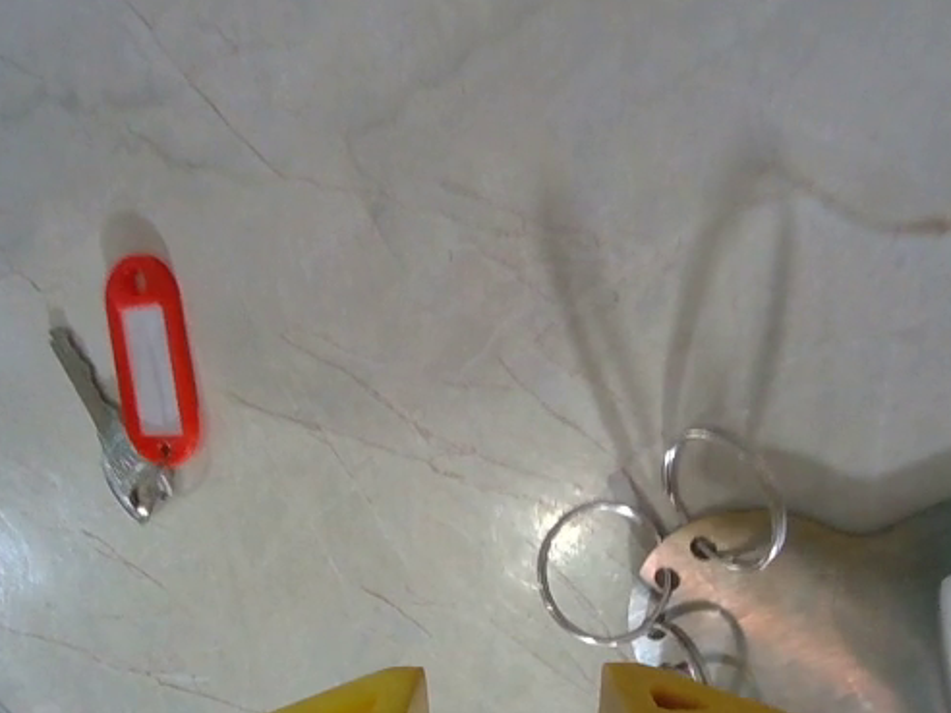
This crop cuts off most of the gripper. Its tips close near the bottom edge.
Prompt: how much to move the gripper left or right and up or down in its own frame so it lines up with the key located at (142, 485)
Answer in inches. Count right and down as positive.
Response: -3.6, 1.0

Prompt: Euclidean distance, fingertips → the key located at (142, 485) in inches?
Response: 5.3

